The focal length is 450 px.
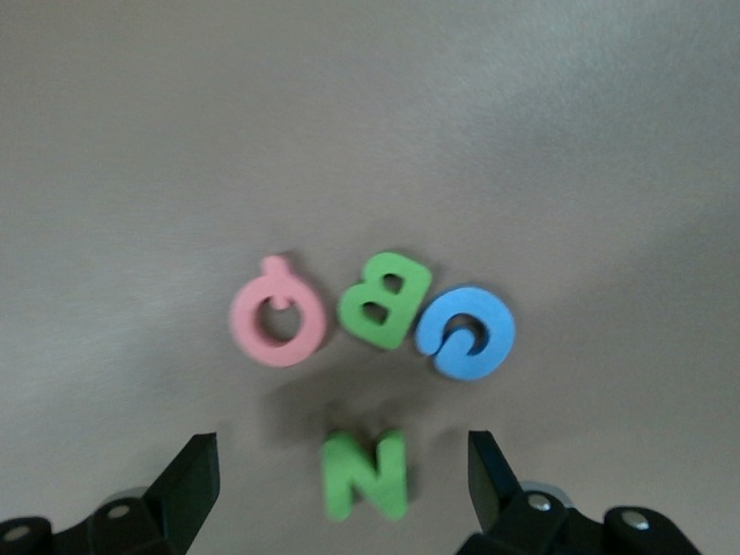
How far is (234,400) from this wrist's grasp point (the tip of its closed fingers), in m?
0.044

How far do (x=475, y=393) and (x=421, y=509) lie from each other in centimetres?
5.0

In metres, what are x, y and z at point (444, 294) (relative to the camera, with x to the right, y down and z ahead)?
(0.024, 0.005, 0.151)

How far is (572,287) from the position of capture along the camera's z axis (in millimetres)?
154

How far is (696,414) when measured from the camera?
0.155 m

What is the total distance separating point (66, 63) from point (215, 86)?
5.5 centimetres

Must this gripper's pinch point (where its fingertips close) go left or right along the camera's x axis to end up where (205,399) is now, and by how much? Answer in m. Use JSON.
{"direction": "left", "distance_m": 0.053}

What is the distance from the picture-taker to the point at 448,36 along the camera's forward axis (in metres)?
0.147

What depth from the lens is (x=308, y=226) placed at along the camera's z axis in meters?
0.158

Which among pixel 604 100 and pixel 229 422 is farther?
pixel 229 422

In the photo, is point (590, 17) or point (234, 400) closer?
point (590, 17)

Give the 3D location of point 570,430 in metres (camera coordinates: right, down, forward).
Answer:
(0.071, 0.054, 0.160)

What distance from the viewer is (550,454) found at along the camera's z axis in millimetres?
162

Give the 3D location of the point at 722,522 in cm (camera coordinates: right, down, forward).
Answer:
(12.5, 8.7, 15.9)

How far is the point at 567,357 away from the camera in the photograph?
0.514 ft

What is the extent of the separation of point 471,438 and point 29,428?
172mm

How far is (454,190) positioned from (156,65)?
0.113m

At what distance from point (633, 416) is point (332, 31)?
16.9cm

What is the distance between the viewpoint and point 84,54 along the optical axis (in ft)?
0.515

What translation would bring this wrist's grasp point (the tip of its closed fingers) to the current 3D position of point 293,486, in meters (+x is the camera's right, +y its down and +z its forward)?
(-0.020, 0.020, 0.007)

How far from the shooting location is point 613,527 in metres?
0.095

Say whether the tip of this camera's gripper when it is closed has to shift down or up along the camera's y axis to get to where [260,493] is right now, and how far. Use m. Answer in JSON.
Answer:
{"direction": "down", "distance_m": 0.023}

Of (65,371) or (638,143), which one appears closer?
(638,143)

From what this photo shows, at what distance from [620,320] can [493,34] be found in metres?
0.106

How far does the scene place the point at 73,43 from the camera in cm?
15.7
